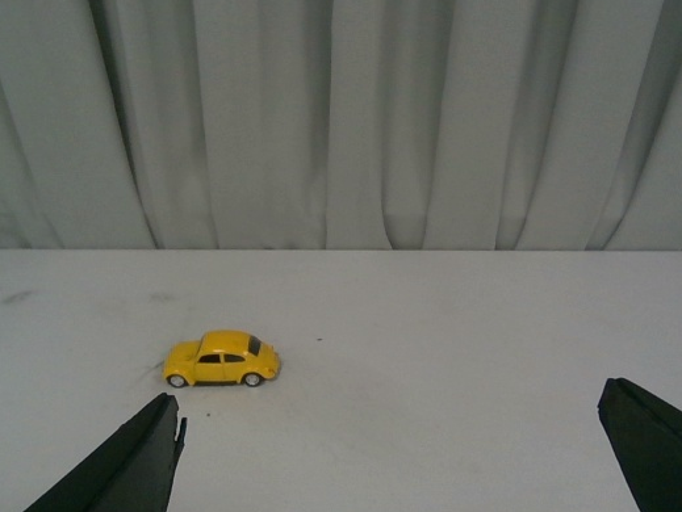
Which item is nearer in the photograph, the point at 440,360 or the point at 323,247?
the point at 440,360

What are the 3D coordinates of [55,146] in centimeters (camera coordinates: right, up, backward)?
(-31.9, 12.3, -57.8)

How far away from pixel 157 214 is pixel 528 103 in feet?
1.499

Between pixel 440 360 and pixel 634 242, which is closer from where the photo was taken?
pixel 440 360

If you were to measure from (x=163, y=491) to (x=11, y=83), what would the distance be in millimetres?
588

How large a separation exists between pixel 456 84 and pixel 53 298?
20.38 inches

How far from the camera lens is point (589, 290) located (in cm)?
64.0

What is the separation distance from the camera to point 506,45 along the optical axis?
54.8cm

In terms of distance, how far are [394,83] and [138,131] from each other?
0.293m

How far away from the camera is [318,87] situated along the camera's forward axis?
57.8cm

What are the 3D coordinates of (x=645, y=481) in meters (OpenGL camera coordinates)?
(0.052, -0.038, -0.088)

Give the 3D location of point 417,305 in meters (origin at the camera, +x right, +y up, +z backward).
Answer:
(0.088, -0.057, -0.607)

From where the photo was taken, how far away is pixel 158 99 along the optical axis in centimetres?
57.0

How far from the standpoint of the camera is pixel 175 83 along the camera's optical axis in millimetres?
572

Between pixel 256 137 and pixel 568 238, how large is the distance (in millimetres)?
397

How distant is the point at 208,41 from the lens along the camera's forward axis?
20.86 inches

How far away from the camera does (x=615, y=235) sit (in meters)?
0.675

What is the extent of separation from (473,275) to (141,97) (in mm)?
442

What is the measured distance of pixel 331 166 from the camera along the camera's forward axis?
0.600m

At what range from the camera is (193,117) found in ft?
1.950
